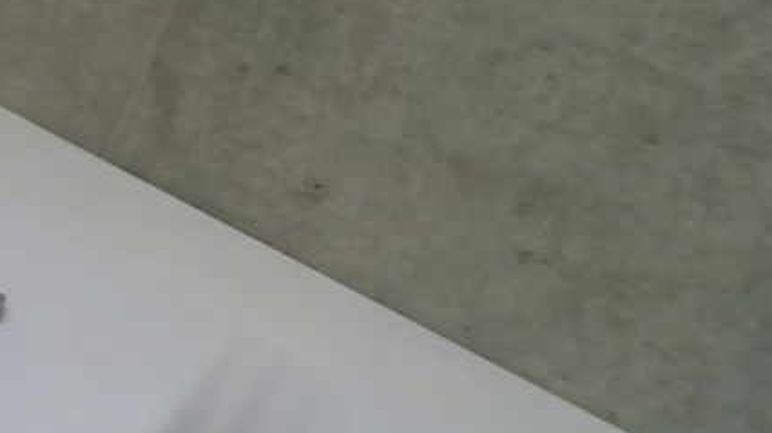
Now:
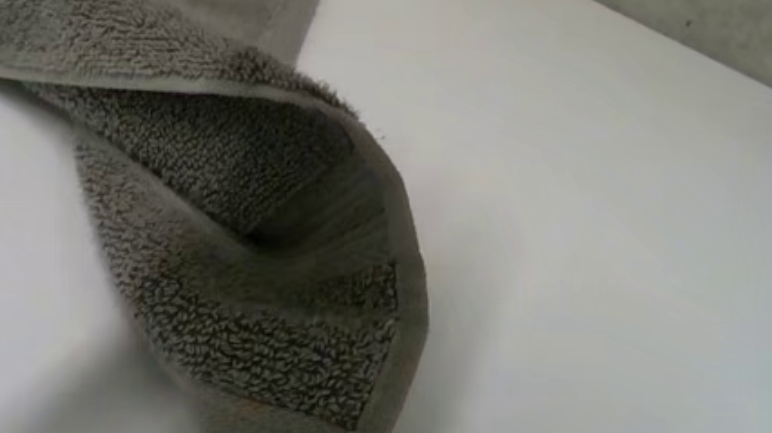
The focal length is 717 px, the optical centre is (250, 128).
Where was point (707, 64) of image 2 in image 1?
[488, 371]
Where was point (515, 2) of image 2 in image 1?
[315, 334]
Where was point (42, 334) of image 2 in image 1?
out of view
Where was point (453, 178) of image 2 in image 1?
out of view
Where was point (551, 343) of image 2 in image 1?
out of view
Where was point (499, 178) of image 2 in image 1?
out of view
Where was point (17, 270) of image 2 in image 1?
out of view
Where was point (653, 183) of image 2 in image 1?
out of view
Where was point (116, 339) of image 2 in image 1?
out of view
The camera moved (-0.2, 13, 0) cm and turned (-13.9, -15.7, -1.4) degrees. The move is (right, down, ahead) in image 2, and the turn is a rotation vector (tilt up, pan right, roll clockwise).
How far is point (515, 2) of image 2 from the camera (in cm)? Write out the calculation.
Match in image 1: (315, 334)
Lens distortion: small
Without the rotation = (315, 334) rotated by (13.9, 15.7, 1.4) degrees = (514, 165)
Disparity in y = 165 - 2 = 163 px
Pixels from centre = 165 - 128 = 37 px
Depth = (focal length * move down - pixels from centre * move ahead) / disparity = (717 * 13 - 37 * 0) / 163 = (9321 - 0) / 163 = 9321 / 163 = 57.2 cm
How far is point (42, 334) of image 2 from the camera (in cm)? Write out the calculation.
Match in image 1: out of view, so can't triangulate
Depth by eye ≈ 19.9 cm
